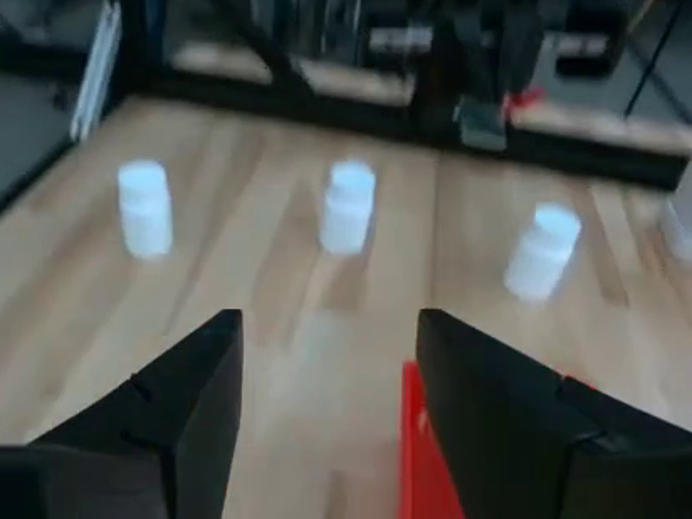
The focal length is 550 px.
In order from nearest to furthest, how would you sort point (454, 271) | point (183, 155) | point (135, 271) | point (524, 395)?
point (524, 395) < point (135, 271) < point (454, 271) < point (183, 155)

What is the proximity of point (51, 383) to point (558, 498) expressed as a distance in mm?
349

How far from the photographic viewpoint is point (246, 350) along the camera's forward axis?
38.2 centimetres

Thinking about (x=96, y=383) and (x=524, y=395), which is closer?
(x=524, y=395)

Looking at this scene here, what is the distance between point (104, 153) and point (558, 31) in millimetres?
427

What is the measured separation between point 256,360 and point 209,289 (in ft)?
0.25

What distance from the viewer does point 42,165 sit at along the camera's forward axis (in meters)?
0.51

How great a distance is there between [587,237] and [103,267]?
17.30 inches

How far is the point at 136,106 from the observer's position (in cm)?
62.2

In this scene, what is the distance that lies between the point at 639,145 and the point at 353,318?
1.466 feet

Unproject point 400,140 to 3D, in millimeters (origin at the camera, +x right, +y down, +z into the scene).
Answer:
(60, -137, 634)

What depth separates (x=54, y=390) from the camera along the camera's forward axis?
1.093 ft

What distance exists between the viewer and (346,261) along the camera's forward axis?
468 mm

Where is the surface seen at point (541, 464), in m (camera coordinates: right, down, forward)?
(0.023, 0.024, 0.068)

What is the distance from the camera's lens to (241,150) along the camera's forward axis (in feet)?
1.90

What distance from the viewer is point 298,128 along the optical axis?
0.63m

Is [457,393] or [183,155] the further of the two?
[183,155]

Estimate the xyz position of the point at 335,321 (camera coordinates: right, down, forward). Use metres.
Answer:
(-0.010, 0.047, 0.416)

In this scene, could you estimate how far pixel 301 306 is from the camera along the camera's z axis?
42.2 cm

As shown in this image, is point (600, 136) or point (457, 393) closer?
point (457, 393)

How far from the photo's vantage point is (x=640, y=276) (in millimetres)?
510

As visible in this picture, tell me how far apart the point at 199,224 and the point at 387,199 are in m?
0.19

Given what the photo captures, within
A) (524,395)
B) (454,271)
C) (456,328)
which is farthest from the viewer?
(454,271)
